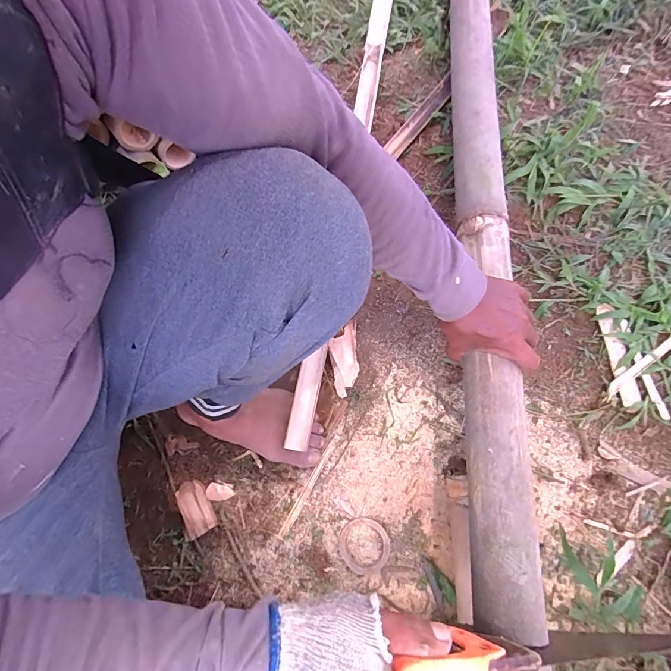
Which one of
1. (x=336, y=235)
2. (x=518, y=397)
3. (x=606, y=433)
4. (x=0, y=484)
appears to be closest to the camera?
(x=336, y=235)

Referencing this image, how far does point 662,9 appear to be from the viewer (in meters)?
0.761

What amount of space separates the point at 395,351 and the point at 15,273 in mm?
496

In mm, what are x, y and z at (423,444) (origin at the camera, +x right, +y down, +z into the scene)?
(131, 162, 569)

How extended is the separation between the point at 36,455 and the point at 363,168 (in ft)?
1.064

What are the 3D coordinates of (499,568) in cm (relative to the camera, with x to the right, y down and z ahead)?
(15.9, 22.7, 37.4)

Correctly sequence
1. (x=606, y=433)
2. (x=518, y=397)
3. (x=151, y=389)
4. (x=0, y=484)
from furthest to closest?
(x=606, y=433) → (x=518, y=397) → (x=151, y=389) → (x=0, y=484)

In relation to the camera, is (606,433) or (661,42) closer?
(606,433)

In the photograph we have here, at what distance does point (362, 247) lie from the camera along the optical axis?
0.852 ft

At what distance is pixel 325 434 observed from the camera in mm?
574

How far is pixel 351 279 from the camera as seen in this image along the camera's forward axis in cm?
25.6

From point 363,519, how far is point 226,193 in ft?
1.569

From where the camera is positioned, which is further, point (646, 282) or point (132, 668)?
point (646, 282)

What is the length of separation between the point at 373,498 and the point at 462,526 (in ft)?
0.409

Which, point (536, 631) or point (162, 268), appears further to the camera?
point (536, 631)

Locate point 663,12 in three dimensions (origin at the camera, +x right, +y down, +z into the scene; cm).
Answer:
(65.0, -63.9, 76.1)

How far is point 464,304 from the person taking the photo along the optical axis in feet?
1.316

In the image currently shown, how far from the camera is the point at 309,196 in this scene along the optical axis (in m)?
0.225

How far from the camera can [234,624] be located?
0.270m

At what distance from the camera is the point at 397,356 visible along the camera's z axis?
23.95 inches

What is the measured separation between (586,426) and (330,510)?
0.399 m

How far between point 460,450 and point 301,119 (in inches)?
19.20

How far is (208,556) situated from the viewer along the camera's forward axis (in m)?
0.534
